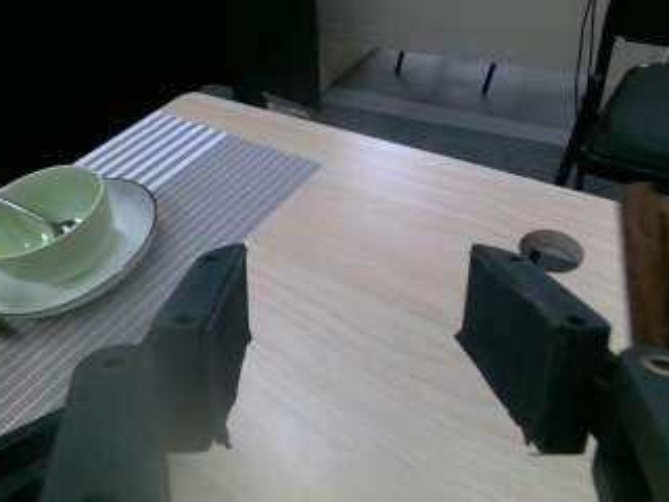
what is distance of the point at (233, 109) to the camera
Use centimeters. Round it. Around 62 centimeters
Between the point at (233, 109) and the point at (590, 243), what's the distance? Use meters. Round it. Around 0.46 meters
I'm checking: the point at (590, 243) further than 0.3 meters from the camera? Yes
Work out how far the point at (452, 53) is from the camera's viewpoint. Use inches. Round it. Around 61 inches
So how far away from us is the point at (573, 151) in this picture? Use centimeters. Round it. Around 90 centimeters
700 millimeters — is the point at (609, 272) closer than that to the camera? Yes
